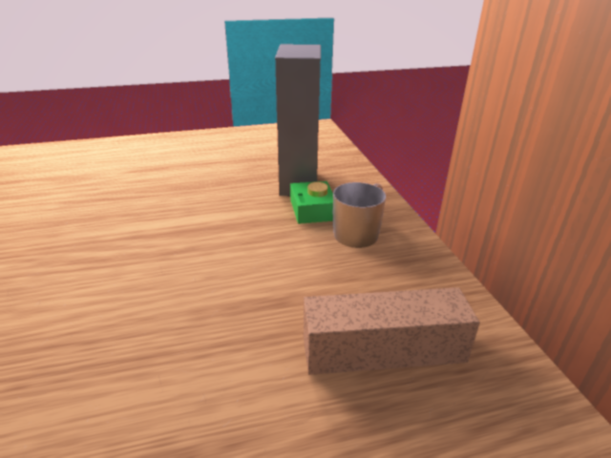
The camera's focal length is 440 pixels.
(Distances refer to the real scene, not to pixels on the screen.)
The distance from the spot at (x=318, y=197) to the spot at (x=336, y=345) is 0.30 metres.
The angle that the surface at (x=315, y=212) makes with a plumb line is 0 degrees.
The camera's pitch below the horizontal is 33 degrees.
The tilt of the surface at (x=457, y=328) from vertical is 1 degree.
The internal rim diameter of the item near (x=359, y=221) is 0.07 metres.
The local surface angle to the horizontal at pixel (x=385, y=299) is 0 degrees.
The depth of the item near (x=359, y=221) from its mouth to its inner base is 0.06 metres.
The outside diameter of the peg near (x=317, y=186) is 0.03 metres.
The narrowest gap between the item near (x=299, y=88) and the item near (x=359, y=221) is 0.09 metres.
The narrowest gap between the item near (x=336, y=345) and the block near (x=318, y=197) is 0.22 metres.
